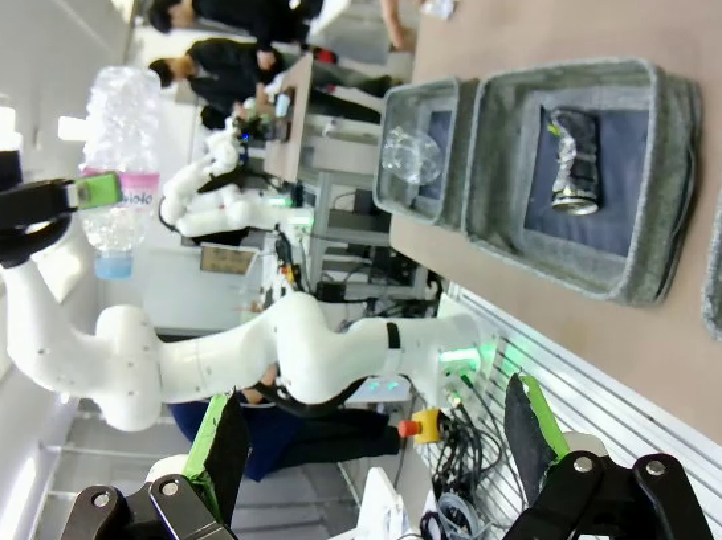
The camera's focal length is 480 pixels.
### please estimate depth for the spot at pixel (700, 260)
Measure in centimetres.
Maybe 36.1 centimetres.

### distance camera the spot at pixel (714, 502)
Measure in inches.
I'd say 16.4 inches.

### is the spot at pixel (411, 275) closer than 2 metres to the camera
no

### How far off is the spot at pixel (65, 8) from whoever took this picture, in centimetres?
296.8 centimetres, roughly.

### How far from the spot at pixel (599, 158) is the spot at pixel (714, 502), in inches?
My estimate is 17.1 inches.

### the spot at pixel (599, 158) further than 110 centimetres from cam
no

